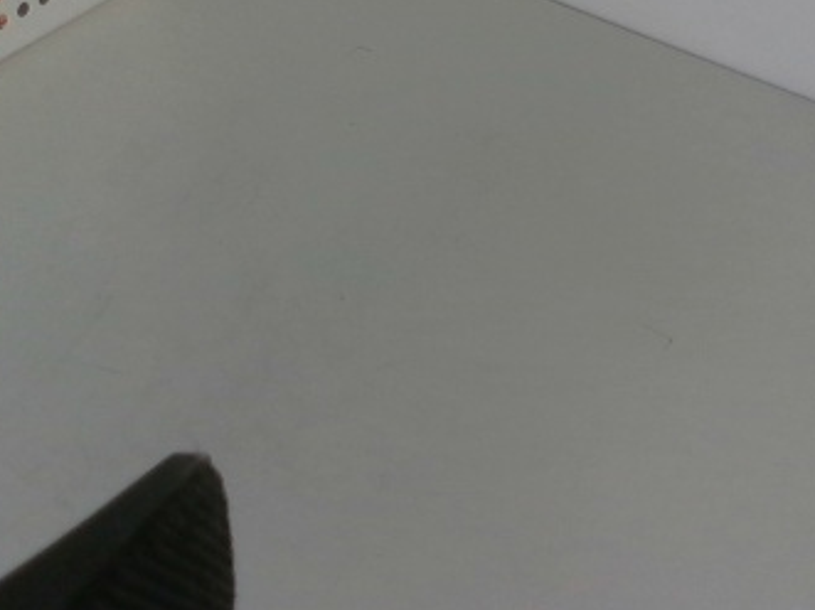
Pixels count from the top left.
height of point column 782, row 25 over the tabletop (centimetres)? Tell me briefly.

It's 3.9 cm up.

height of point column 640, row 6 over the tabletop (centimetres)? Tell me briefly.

It's 1.9 cm up.

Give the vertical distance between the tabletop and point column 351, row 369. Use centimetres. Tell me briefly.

It's 0.0 cm up.

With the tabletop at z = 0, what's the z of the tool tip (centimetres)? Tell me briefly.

I'd estimate 25.6 cm.

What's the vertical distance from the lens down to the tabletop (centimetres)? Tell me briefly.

The camera is at 35.8 cm.

